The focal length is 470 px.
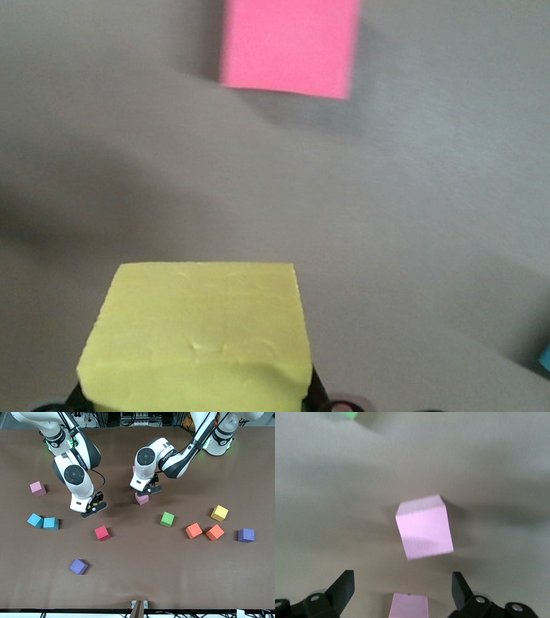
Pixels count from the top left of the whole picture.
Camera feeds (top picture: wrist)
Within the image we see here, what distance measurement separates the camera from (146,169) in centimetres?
28.5

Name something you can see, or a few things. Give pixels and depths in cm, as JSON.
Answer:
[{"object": "yellow foam cube", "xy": [195, 349], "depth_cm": 11.9}]

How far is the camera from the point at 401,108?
294 mm

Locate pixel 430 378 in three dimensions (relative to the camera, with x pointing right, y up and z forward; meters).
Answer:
(0.109, -0.122, 0.346)

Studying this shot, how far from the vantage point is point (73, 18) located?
0.847ft

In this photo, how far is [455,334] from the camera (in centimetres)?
33.9

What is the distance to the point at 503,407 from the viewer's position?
1.177 ft

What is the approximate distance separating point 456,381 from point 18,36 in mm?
367

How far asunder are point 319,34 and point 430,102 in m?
0.10

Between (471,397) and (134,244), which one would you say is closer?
(134,244)

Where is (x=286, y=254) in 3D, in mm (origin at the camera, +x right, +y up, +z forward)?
(7, -32, 310)

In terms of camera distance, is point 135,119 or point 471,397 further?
point 471,397

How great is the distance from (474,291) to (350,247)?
0.305 feet

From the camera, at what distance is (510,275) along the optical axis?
331 millimetres

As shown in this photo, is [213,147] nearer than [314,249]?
Yes

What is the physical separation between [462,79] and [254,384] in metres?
0.24

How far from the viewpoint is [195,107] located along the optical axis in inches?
11.01

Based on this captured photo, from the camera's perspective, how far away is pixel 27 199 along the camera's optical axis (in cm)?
28.1
